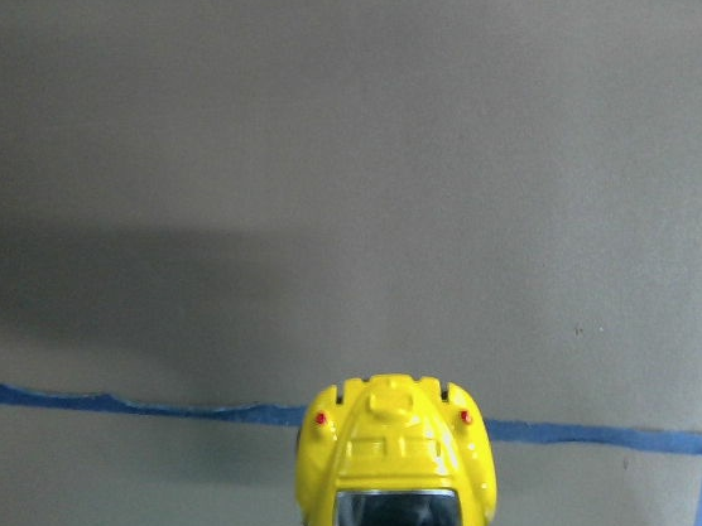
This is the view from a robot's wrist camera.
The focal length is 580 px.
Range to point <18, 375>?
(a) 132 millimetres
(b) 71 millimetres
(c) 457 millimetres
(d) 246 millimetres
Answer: (d)
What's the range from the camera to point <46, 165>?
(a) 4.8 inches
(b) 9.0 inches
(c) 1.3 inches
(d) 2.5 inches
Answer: (b)
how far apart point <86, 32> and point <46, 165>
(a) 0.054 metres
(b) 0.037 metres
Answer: (a)
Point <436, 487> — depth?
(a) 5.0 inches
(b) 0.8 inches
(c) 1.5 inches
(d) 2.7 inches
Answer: (a)
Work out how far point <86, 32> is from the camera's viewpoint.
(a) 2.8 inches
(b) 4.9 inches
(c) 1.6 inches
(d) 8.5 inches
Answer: (d)
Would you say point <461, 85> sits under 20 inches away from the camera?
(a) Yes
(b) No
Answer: (a)
